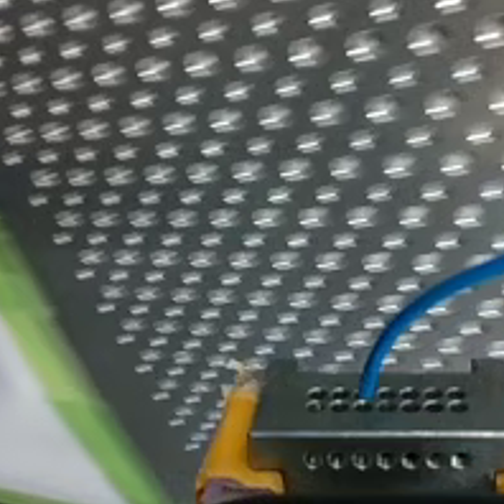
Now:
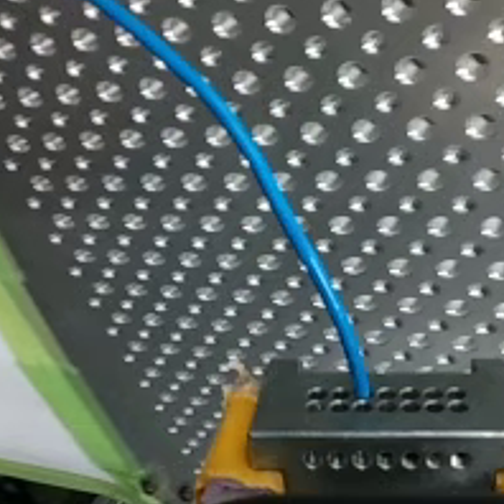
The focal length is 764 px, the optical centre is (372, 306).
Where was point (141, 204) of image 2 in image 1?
[175, 240]
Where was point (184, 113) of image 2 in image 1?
[211, 148]
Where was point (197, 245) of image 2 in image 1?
[230, 281]
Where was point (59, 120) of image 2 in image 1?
[85, 156]
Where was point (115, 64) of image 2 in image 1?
[138, 100]
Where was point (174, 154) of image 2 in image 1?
[208, 188]
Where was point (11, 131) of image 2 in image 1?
[37, 166]
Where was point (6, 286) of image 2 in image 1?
[35, 322]
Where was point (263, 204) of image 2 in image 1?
[293, 241]
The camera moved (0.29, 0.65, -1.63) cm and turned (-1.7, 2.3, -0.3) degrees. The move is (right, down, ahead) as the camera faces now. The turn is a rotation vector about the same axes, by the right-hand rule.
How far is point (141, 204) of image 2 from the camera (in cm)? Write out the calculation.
Match in image 1: (175, 240)
Lens distortion: small
Corrected for the turn = (175, 240) rotated by (1.7, -2.3, 0.3) degrees = (142, 215)
Parallax in y = 215 - 204 = 11 px
Pixels from centre = 215 - 306 = -91 px
Depth = (focal length * move down - pixels from centre * move ahead) / parallax = (764 * 0.65 - (-91) * (-1.63)) / 11 = (496.6 - 148.33) / 11 = 348.27 / 11 = 31.7 cm
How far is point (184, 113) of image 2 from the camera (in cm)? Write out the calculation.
Match in image 1: (211, 148)
Lens distortion: small
Corrected for the turn = (211, 148) rotated by (1.7, -2.3, 0.3) degrees = (178, 122)
Parallax in y = 122 - 113 = 9 px, too small to triangulate
Depth by eye ~ 28.5 cm
